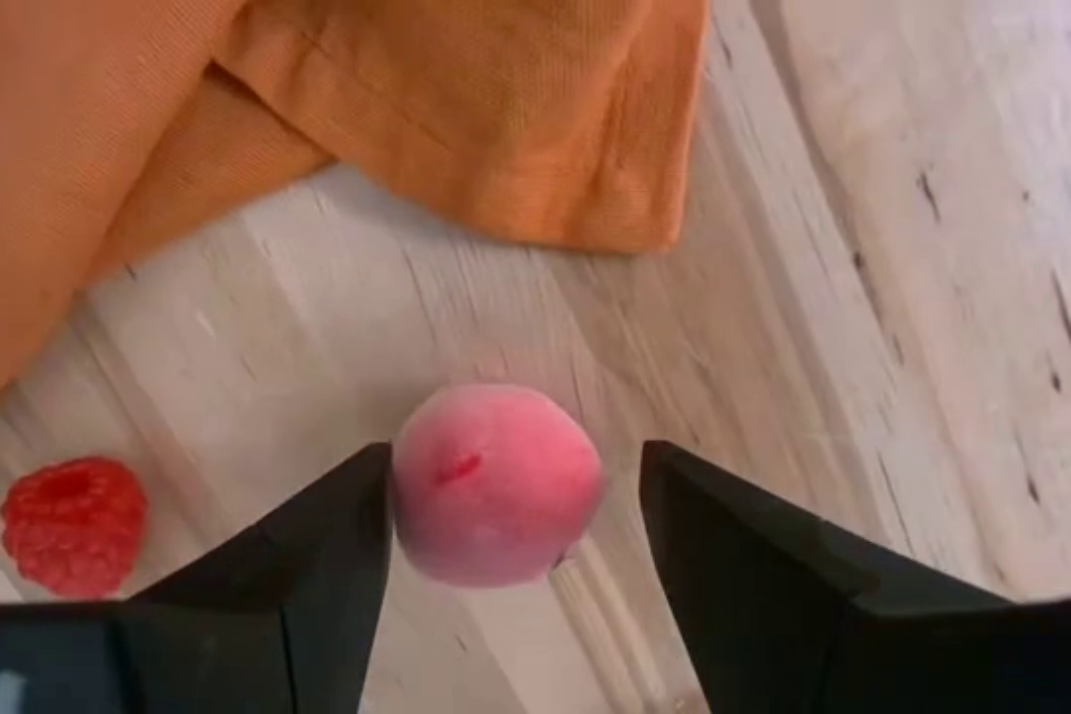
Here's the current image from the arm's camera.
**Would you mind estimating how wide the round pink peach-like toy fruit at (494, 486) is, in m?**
~0.032 meters

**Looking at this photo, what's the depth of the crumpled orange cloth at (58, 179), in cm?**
~9.8 centimeters

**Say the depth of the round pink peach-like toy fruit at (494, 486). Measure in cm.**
~9.1 centimeters

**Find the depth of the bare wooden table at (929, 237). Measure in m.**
~0.102 meters

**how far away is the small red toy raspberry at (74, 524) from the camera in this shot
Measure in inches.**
~4.4 inches

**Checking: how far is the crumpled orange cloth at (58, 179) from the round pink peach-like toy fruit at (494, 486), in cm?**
~8.1 centimeters

